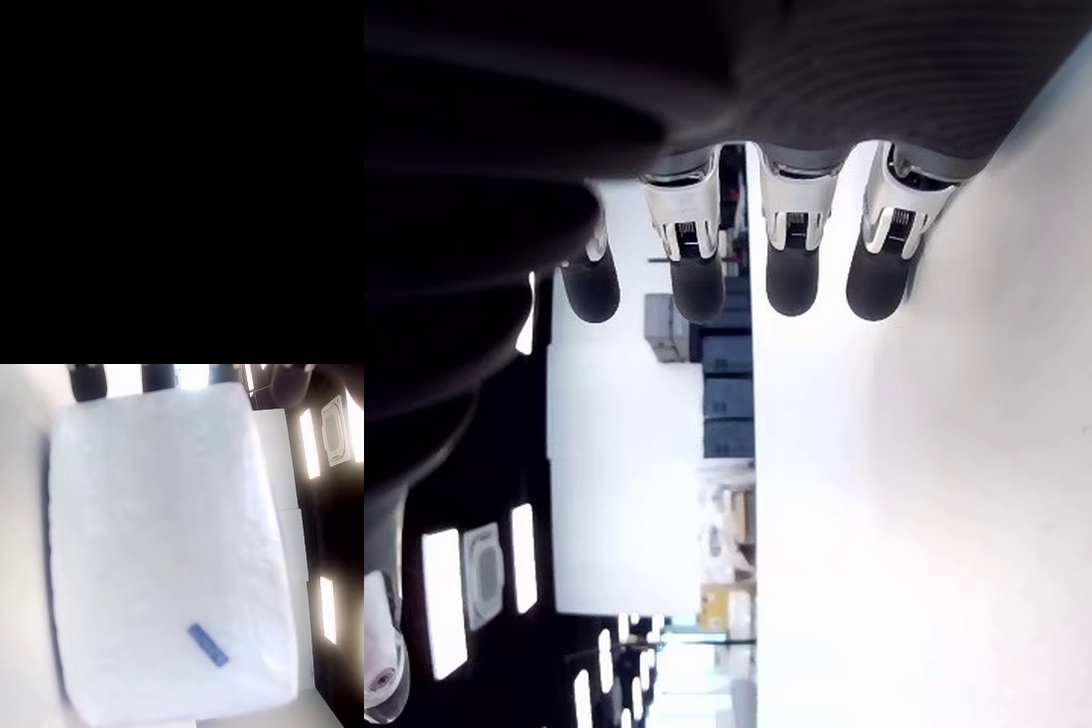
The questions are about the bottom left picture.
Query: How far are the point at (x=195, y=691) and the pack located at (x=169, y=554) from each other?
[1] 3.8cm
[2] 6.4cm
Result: [1]
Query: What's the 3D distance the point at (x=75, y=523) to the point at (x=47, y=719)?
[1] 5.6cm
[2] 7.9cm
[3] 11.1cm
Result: [1]
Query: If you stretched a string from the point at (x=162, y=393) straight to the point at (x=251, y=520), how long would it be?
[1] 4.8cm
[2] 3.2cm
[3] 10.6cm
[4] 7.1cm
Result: [1]
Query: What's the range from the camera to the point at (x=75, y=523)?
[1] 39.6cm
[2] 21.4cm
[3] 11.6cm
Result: [3]
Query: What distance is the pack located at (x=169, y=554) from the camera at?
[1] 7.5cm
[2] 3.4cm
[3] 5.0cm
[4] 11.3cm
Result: [4]
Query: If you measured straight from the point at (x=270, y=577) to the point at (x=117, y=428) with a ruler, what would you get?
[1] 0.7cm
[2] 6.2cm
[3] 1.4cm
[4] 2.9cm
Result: [2]
